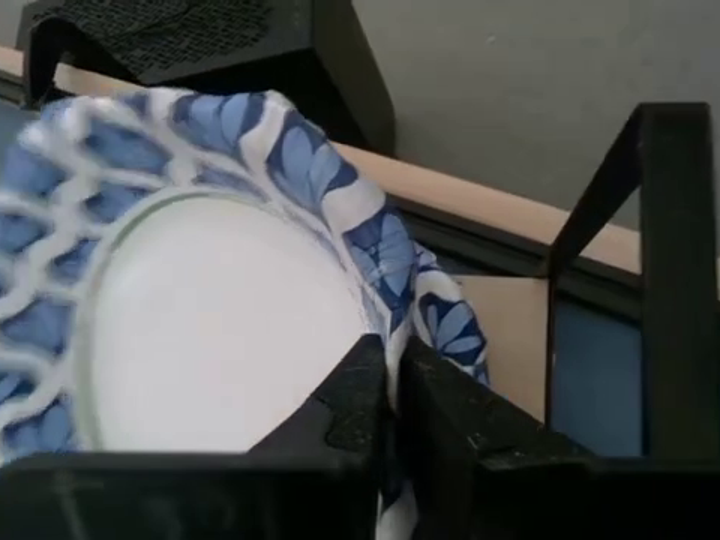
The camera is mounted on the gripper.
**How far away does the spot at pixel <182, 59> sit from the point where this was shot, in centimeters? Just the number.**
70.0

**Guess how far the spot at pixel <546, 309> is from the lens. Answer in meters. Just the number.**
0.210

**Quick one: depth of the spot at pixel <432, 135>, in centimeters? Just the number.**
119.0

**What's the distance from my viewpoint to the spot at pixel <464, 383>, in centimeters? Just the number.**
7.9

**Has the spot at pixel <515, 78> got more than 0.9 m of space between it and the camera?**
yes

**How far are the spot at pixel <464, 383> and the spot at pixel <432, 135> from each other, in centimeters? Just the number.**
117.3

